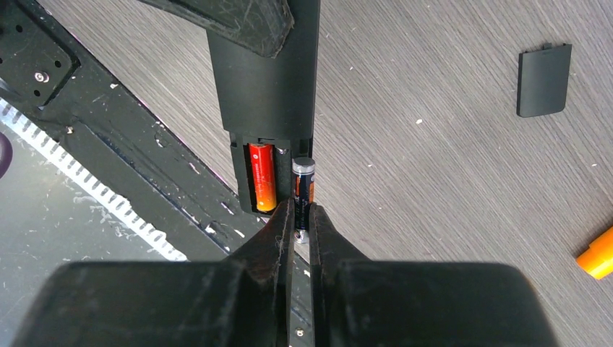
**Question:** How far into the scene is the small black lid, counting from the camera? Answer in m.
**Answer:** 0.26

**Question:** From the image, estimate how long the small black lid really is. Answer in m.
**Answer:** 0.06

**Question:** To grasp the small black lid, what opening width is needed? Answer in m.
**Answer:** 0.04

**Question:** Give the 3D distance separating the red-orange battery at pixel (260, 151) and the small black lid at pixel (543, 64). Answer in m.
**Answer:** 0.27

